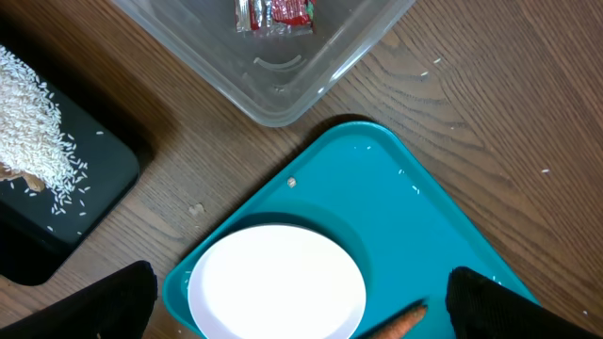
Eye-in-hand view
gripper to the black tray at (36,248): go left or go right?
left
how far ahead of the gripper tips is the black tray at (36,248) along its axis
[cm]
17.2
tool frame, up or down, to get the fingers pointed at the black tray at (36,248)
down
